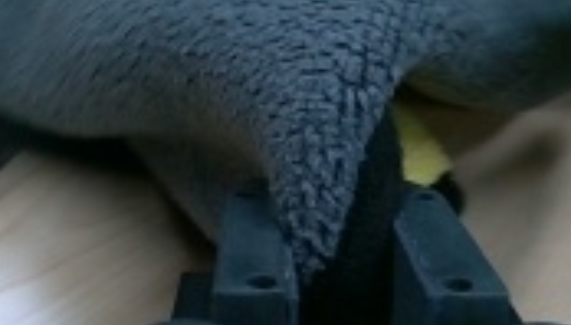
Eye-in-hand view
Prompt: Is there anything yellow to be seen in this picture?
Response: Yes, a yellow patch.

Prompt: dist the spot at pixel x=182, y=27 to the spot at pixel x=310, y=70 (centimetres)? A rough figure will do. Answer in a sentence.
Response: Going straight from the spot at pixel x=182, y=27 to the spot at pixel x=310, y=70 covers 3 centimetres.

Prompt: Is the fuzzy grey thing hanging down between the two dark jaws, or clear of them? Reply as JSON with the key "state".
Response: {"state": "hanging between the jaws"}

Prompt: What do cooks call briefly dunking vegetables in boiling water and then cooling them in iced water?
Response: Blanching

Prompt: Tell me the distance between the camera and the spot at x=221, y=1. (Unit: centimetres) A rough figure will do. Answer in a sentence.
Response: The distance between the camera and the spot at x=221, y=1 comes out to 11 centimetres.

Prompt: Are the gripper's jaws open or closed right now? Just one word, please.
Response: Open

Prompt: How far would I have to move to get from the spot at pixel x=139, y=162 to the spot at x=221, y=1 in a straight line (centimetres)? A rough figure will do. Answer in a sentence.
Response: The 3D distance between the spot at pixel x=139, y=162 and the spot at x=221, y=1 comes to 8 centimetres.

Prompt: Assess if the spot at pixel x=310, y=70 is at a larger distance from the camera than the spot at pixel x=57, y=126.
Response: No

